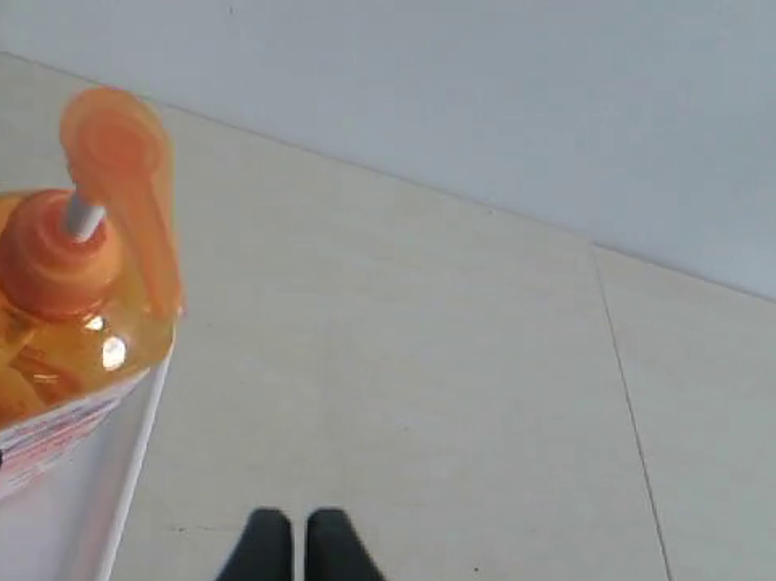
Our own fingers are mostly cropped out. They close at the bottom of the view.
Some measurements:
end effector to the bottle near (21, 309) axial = 0.16 m
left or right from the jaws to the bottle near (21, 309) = Left
